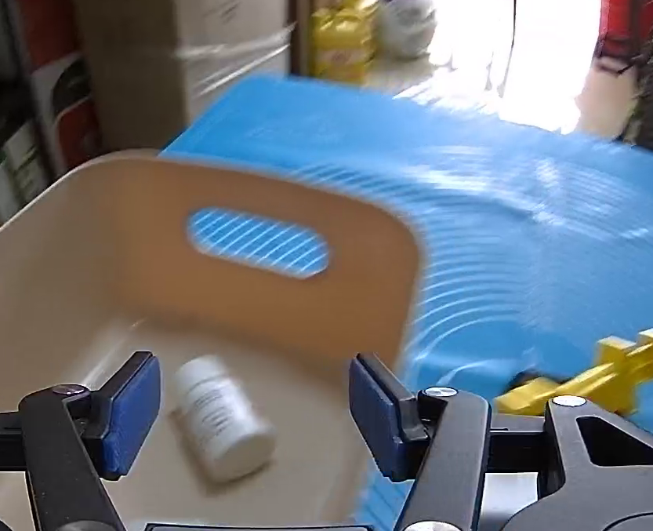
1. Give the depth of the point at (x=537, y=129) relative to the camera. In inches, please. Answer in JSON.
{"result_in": 22.2}
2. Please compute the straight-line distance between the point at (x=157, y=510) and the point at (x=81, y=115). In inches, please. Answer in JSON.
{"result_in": 41.4}
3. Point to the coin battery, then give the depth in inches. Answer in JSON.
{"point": null, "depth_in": null}
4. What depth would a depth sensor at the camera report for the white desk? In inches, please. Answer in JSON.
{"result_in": null}
